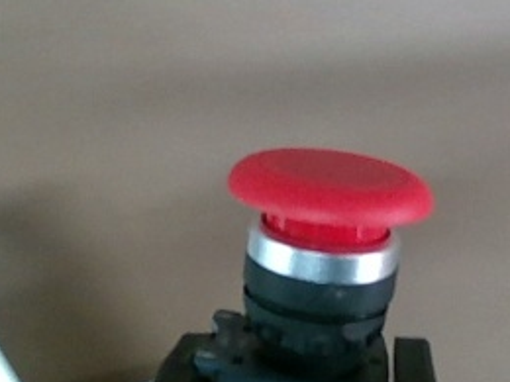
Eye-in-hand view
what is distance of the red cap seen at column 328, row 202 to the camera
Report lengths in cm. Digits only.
14.3

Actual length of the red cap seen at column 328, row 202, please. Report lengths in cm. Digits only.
3.9

